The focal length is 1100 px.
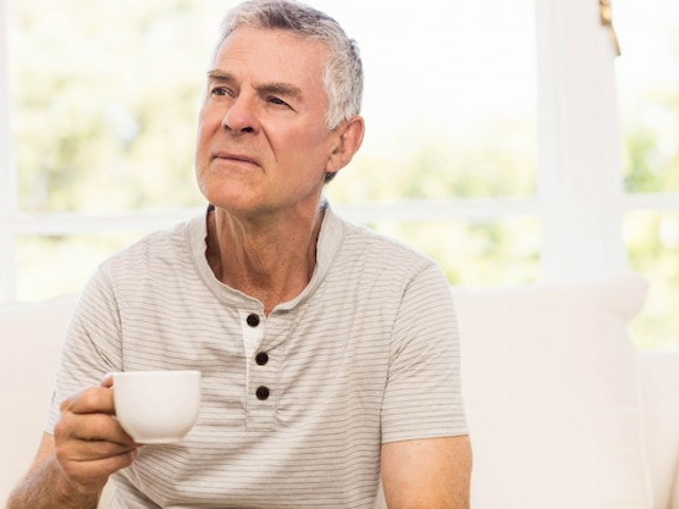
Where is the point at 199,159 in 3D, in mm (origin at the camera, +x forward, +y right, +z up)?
(1850, -235, 160)

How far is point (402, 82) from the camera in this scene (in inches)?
118

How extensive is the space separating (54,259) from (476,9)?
1354 mm

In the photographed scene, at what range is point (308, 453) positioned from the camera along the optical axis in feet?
6.06

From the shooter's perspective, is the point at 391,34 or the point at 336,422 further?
the point at 391,34

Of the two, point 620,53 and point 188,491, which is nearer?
point 188,491

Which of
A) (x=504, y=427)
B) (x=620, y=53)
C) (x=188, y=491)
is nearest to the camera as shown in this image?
(x=188, y=491)

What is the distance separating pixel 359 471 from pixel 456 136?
53.0 inches

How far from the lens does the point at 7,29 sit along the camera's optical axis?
3.00 metres

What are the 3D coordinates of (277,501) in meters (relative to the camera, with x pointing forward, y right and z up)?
(1.85, -0.10, -0.42)

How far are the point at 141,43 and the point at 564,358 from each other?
149 centimetres

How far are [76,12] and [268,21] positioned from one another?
4.25 feet

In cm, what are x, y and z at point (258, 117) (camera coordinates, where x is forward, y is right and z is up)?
(185, -14, 23)

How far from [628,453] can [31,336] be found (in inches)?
48.7

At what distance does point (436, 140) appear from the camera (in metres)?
3.01

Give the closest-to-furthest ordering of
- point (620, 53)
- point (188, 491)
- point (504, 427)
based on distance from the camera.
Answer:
point (188, 491) < point (504, 427) < point (620, 53)

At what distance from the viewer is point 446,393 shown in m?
1.85

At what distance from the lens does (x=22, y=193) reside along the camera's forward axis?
3043 millimetres

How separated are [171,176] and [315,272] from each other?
3.92 feet

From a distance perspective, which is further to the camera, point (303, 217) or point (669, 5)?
point (669, 5)

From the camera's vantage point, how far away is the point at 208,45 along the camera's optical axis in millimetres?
3008

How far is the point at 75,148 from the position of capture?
3039mm

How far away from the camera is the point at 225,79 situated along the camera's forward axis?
1.88 meters
